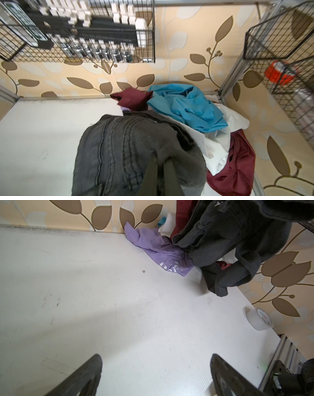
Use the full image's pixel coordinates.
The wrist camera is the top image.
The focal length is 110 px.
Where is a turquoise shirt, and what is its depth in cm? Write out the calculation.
Pixel: (187, 105)
Endpoints: (150, 87), (226, 123)
Size in pixels = sqrt((226 - 150)^2 + (123 - 87)^2) = 84 px
True size: about 35.0 cm
Distance from the camera = focal length * true size / size in pixels = 110 * 35.0 / 84 = 45.8 cm
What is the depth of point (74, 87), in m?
0.58
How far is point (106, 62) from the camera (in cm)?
48.2
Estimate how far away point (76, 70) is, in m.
0.51
